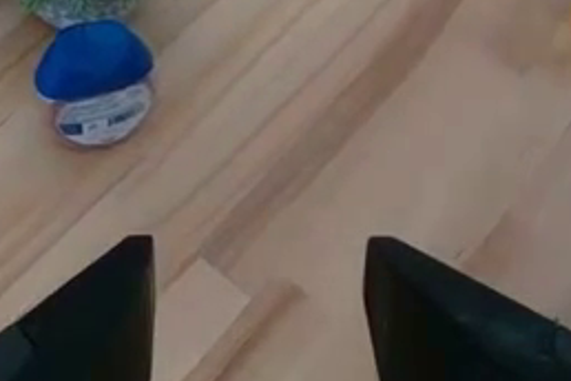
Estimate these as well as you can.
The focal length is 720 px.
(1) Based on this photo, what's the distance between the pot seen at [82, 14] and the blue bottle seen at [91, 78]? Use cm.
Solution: 6.3 cm
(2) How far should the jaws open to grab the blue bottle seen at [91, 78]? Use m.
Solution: 0.066 m
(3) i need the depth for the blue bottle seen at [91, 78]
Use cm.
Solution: 40.8 cm
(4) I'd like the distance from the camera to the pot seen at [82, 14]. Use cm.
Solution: 45.2 cm
